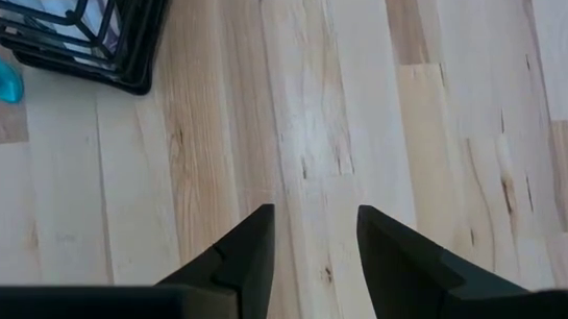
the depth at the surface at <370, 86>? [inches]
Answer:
10.1in
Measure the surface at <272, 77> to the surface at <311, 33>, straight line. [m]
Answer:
0.045m
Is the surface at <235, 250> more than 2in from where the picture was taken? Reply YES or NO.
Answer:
YES
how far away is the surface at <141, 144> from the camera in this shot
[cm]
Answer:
23.1cm
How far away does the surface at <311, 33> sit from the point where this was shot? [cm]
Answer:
25.3cm
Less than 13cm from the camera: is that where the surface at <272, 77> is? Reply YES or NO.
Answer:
NO
